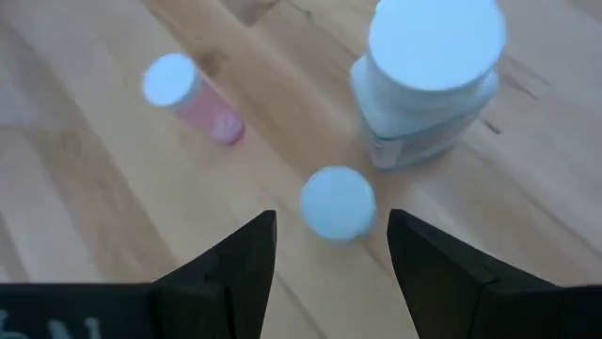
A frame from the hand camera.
What would the coordinates of the wide white bottle be in the camera's reference frame (x forward, y left, z up), in cm?
(9.0, -3.6, 2.7)
